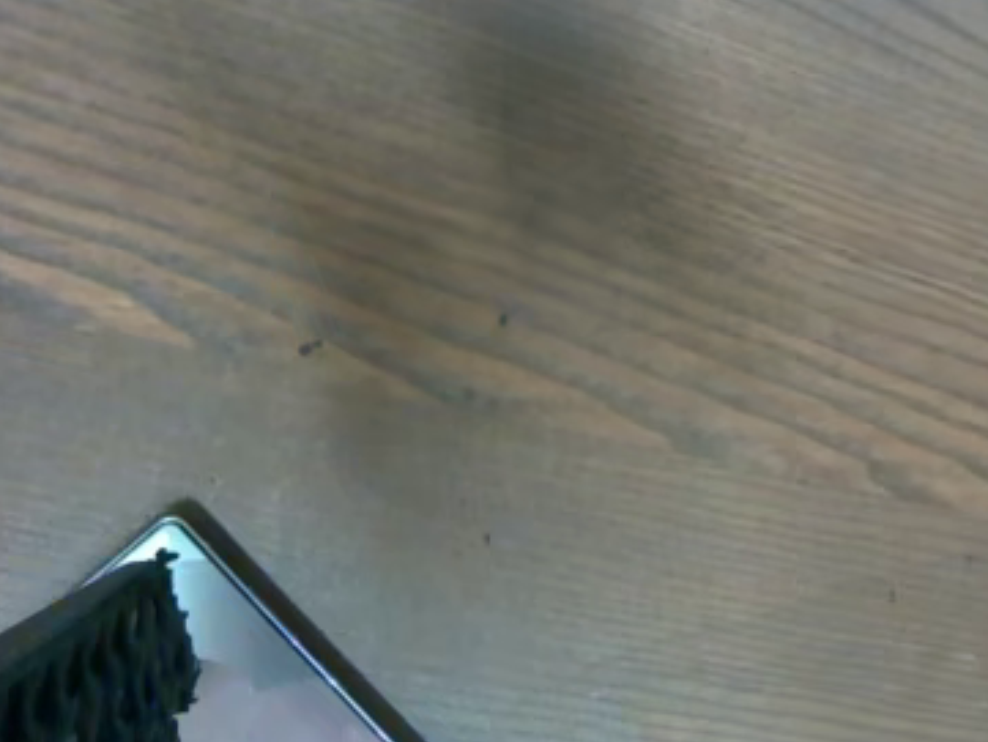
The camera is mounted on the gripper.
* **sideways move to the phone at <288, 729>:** Left by 99 millimetres.
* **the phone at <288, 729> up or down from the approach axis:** Down.
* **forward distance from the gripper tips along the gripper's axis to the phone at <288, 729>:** 107 millimetres.
